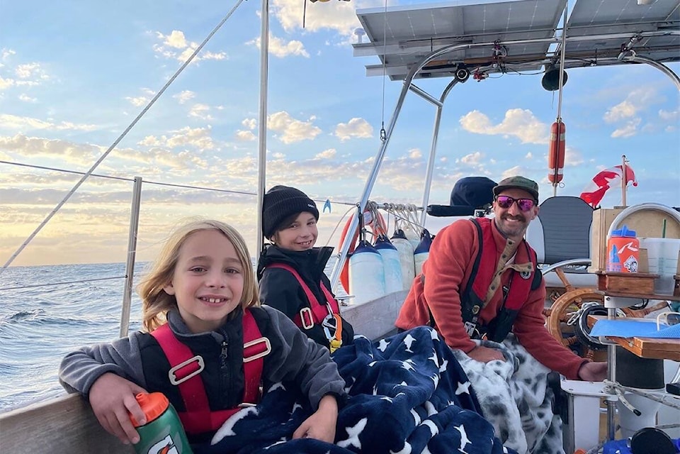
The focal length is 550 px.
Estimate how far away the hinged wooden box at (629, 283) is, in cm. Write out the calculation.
Edge pixels: (597, 283), (654, 285)
Physical size ≈ 18.1 cm
Size in pixels = √((654 − 597)² + (285 − 283)²) = 57 px
Distance = focal length × physical size ÷ size in pixels = 550 × 18.1 ÷ 57 = 174.6 cm
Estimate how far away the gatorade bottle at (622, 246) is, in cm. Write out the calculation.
Edge pixels: (624, 225), (624, 272)
Physical size ≈ 15.1 cm
Size in pixels = 272 − 225 = 47 px
Distance = focal length × physical size ÷ size in pixels = 550 × 15.1 ÷ 47 = 176.7 cm
